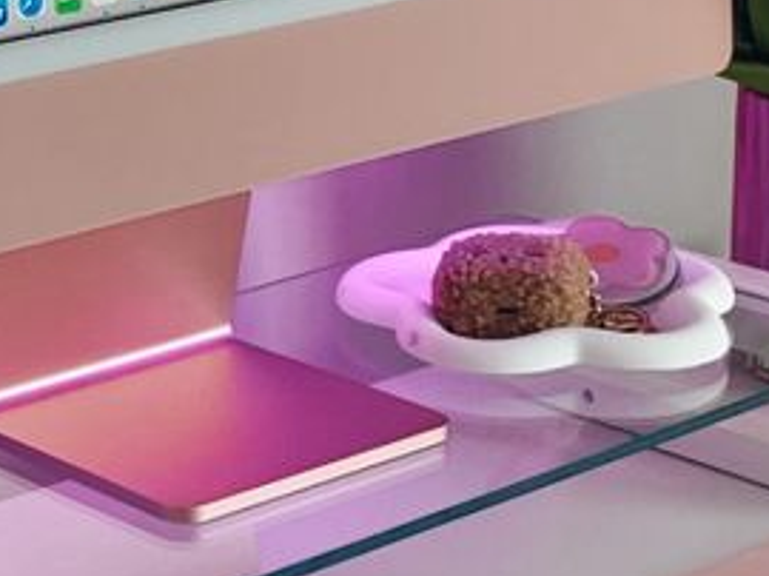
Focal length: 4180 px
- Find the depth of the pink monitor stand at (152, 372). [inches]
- 59.8 inches
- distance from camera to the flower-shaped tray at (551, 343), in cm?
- 148.6 centimetres
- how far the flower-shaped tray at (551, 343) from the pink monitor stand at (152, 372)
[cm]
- 14.5 centimetres
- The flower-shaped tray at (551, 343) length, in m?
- 0.142 metres
